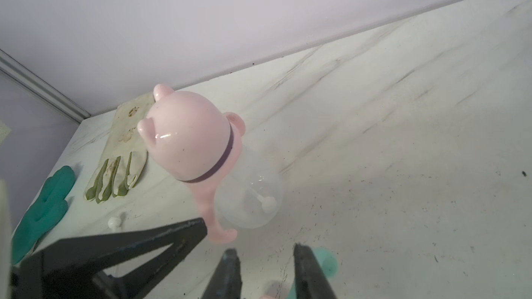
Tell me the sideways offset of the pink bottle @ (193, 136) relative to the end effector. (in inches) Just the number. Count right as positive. -2.3
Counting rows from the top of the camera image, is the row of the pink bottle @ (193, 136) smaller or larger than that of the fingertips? smaller
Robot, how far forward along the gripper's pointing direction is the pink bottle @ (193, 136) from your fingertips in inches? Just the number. 4.2
